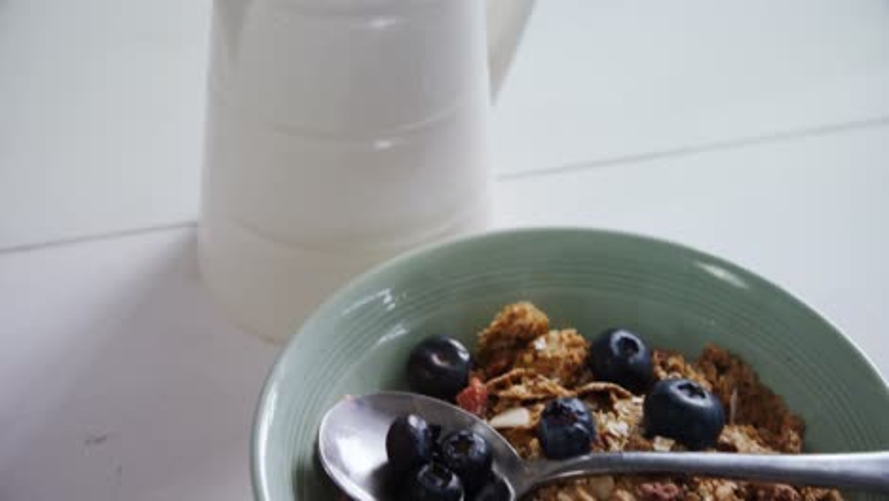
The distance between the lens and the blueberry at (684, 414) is 31.0 cm.
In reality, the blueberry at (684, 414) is 1.6 cm wide.
